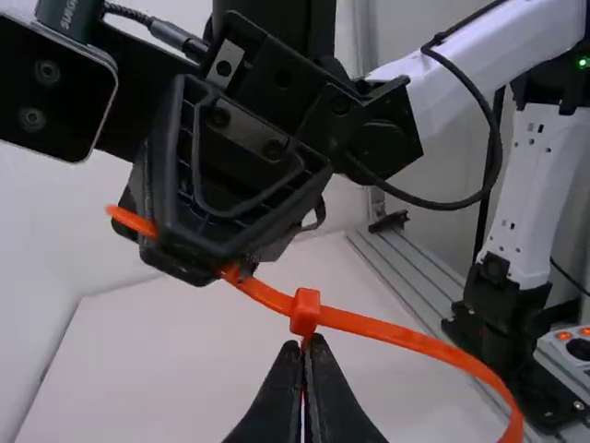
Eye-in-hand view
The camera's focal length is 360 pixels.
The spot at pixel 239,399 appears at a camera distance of 21.6 in.
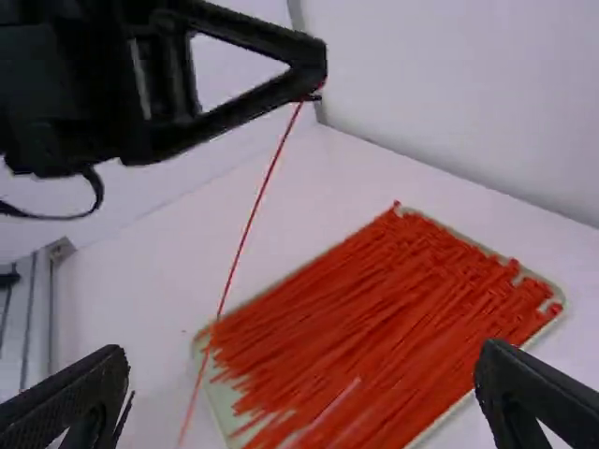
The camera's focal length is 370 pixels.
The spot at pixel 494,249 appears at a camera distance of 18.4 in.
